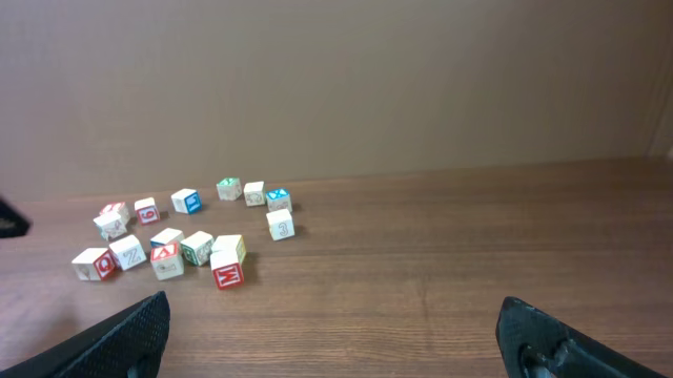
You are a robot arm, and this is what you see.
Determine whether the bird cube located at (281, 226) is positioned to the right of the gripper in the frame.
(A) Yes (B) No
(B)

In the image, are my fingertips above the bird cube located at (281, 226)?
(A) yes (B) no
(B)

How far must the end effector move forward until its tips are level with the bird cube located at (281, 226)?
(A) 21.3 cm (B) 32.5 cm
(B)

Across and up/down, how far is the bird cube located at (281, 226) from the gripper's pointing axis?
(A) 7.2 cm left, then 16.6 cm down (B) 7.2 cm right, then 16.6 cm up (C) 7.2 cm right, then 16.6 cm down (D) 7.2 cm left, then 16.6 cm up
(A)

